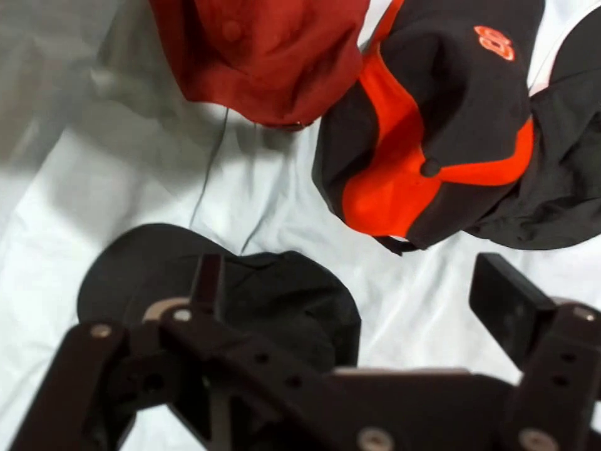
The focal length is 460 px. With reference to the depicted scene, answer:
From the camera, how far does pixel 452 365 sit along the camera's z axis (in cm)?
51.4

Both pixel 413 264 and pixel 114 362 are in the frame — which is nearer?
pixel 114 362

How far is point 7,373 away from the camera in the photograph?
0.47 meters

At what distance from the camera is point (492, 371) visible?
1.700 feet

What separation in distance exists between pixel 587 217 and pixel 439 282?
0.14 meters

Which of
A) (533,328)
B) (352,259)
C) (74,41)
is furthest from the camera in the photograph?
(352,259)

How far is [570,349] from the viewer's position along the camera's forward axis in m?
0.10

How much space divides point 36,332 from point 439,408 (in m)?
0.49

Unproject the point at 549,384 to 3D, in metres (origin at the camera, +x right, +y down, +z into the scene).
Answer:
(0.045, 0.029, 0.087)

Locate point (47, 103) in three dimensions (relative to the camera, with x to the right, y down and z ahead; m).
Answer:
(-0.235, -0.114, 0.411)

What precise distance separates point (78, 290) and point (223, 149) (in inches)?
8.26

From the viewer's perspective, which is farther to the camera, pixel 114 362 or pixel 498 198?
pixel 498 198

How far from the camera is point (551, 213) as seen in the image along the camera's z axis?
445mm

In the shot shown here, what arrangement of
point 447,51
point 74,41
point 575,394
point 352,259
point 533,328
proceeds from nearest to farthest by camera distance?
point 575,394 < point 533,328 < point 447,51 < point 74,41 < point 352,259

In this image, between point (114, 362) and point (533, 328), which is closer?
point (114, 362)

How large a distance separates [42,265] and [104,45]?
8.85 inches

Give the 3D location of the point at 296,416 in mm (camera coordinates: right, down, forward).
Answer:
(-1, 31, 75)

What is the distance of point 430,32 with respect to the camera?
1.185ft

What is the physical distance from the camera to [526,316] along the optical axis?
5.24 inches

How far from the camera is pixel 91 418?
80 mm

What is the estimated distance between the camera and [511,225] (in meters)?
0.45

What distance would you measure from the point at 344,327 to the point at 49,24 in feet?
1.31

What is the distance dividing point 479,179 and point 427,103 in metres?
0.07
